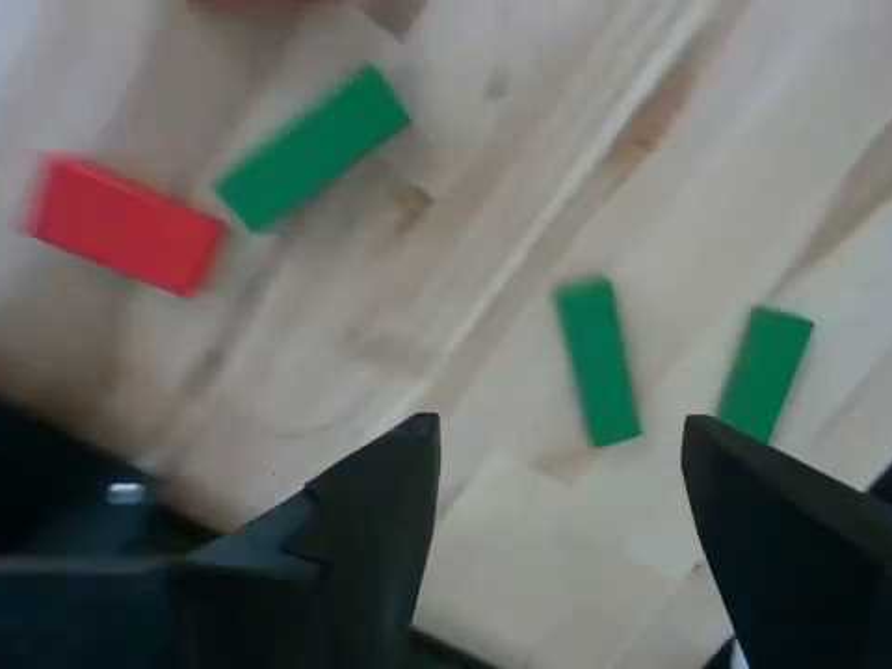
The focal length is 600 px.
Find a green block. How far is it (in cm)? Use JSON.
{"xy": [313, 145], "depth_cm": 22.2}
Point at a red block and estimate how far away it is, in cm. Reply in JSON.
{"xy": [125, 223], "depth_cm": 22.1}
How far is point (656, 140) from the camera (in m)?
0.256
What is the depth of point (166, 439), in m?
0.261
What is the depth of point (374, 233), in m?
0.249
